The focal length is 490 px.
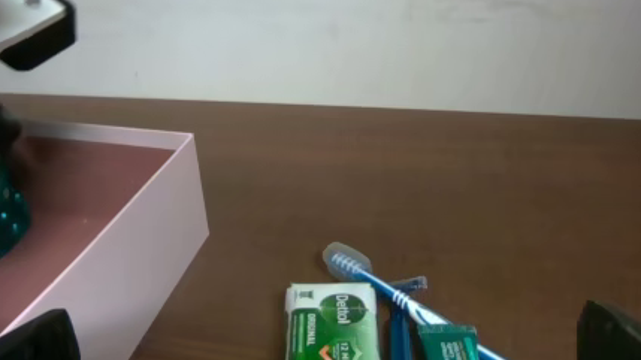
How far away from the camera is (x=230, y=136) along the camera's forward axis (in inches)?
21.95

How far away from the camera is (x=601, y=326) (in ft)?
0.291

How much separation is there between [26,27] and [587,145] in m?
0.537

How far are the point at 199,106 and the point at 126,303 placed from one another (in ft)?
1.292

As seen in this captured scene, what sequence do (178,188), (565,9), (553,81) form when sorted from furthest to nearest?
(553,81) > (565,9) > (178,188)

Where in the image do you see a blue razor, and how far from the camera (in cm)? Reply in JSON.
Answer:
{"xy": [399, 354], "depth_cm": 28.0}

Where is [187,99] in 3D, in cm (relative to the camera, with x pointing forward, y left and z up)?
(65.2, 18.1, 11.0)

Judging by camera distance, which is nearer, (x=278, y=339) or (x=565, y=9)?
(x=278, y=339)

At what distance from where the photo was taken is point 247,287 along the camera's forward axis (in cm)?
34.9

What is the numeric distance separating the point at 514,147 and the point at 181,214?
14.52 inches

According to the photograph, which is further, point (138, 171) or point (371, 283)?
point (138, 171)

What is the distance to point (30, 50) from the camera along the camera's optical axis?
238 mm

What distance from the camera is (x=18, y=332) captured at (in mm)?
81

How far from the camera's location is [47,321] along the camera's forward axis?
3.40 inches

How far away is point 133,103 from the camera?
25.30 inches

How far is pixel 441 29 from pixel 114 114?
421mm

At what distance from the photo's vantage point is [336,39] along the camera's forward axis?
586 millimetres

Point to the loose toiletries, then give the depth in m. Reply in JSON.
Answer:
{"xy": [321, 339], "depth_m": 0.268}

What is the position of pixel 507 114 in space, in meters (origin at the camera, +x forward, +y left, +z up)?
(0.609, -0.233, 0.083)
